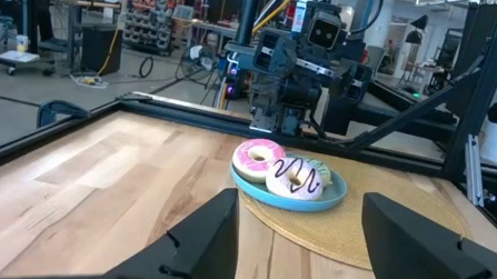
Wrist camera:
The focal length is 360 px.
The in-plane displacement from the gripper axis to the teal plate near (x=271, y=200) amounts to 1 inch to the left and 6 inches down.
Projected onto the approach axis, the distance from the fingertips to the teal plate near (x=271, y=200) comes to 11 inches.
